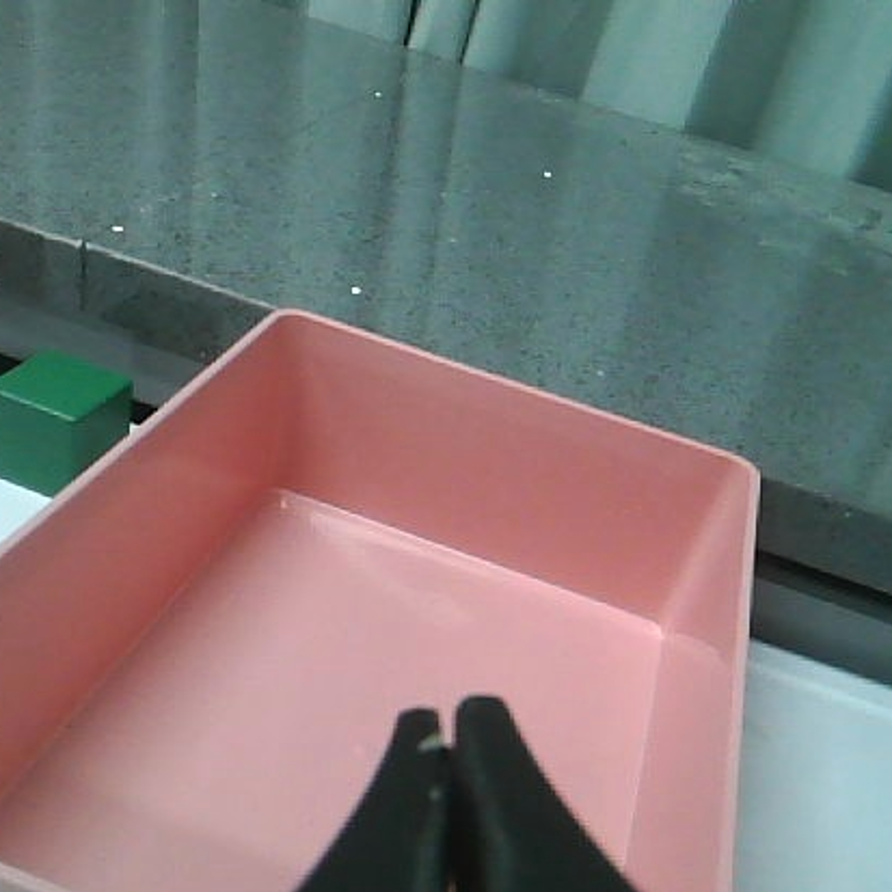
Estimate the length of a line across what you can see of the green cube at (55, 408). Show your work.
Physical size ≈ 6.7 cm
Endpoints: (30, 486), (73, 357)
Size in the image = √((73 − 30)² + (486 − 357)²) = 136 px
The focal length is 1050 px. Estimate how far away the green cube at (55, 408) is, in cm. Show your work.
Distance from the camera = focal length × physical size / size in the image = 1050 × 6.7 / 136 = 51.7 cm
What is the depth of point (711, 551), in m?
0.476
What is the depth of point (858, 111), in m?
0.951
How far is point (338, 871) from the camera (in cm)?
8.0
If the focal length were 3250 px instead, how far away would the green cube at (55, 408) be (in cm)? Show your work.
Distance from the camera = focal length × physical size / size in the image = 3250 × 6.7 / 136 = 160.1 cm
